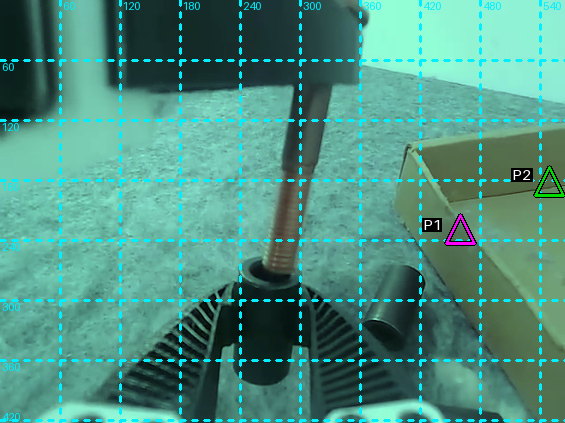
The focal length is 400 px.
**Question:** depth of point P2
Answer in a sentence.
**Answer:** It's 24.3 centimetres away.

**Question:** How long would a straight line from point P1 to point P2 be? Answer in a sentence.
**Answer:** It comes to 12.0 centimetres.

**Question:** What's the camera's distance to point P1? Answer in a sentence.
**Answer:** It's 16.5 centimetres away.

